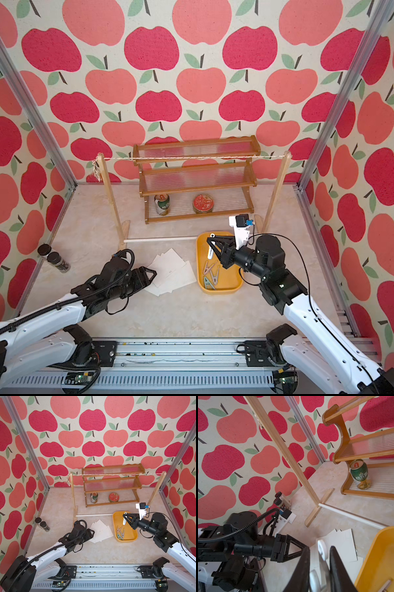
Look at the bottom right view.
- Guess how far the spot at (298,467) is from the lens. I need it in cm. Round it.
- 42 cm
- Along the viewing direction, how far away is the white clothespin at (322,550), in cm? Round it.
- 8 cm
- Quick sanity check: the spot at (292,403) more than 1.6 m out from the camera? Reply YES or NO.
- NO
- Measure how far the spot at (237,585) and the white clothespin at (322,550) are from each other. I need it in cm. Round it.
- 48 cm
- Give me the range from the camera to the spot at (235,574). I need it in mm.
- 414 mm
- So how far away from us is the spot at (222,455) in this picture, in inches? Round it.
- 26 in
